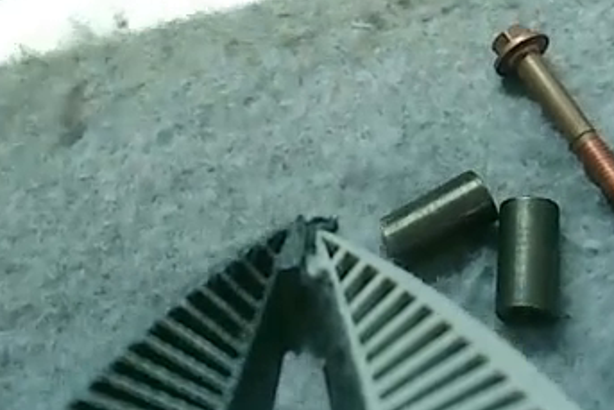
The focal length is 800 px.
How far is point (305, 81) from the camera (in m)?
0.295
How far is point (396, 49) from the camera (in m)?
0.296
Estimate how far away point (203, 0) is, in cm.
32.6
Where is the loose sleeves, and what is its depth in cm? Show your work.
Pixel: (441, 215)
Opposite edges: (384, 244), (488, 193)
Size in the image = sqrt((488 - 384)^2 + (244 - 193)^2) = 116 px
Physical size: about 3.5 cm
Distance = focal length * physical size / size in the image = 800 * 3.5 / 116 = 24.1 cm
